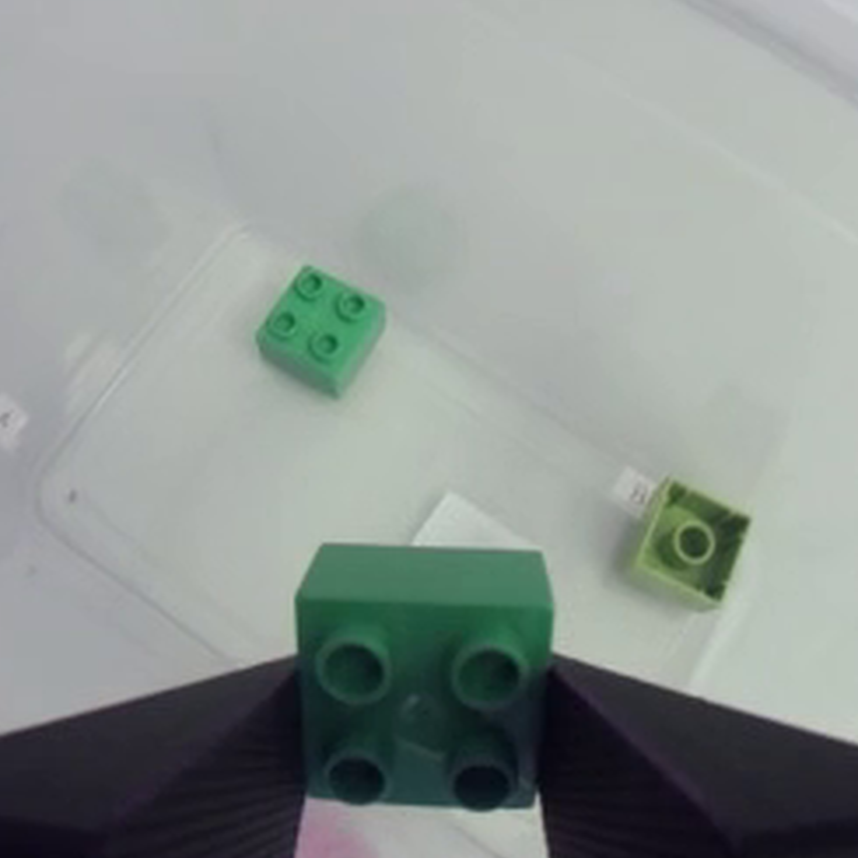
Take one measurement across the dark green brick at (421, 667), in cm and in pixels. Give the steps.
Physical size: about 3.4 cm
Opposite edges: (417, 805), (426, 546)
Apparent size = sqrt((426 - 417)^2 + (805 - 546)^2) = 259 px
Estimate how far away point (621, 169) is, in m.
0.32
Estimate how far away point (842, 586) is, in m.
0.27
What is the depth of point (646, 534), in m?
0.24
